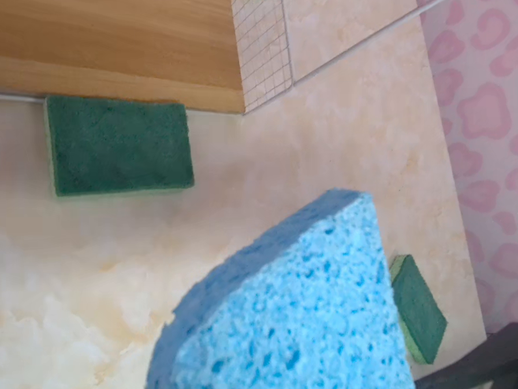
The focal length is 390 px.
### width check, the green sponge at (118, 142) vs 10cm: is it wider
No.

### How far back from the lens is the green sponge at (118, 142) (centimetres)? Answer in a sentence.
The range from the camera to the green sponge at (118, 142) is 30.2cm.

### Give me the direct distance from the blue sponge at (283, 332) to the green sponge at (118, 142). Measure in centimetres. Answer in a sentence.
As the crow flies, the blue sponge at (283, 332) to the green sponge at (118, 142) is 23.7cm.

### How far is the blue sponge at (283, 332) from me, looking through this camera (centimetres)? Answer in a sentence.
The camera is separated from the blue sponge at (283, 332) by 9.4cm.

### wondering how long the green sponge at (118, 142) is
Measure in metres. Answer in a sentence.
The physical length of the green sponge at (118, 142) comes to roughly 0.111m.

